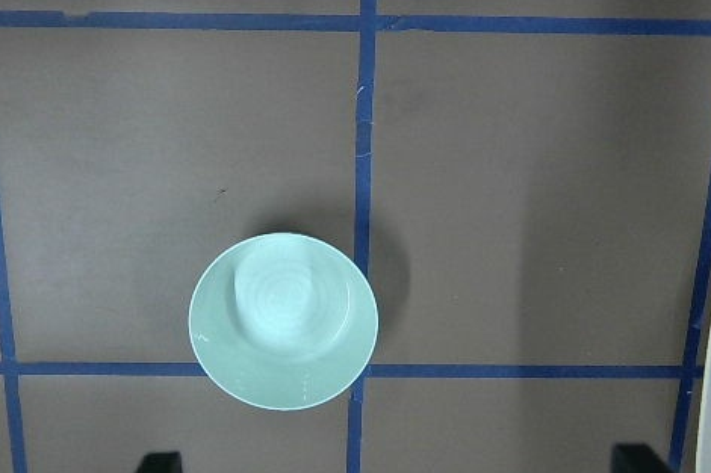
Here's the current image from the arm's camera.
Find the true width of the mint-green bowl at (282,319). (in m) Answer: 0.120 m
I want to know how far the mint-green bowl at (282,319) is from the camera. (in m) Answer: 0.484 m
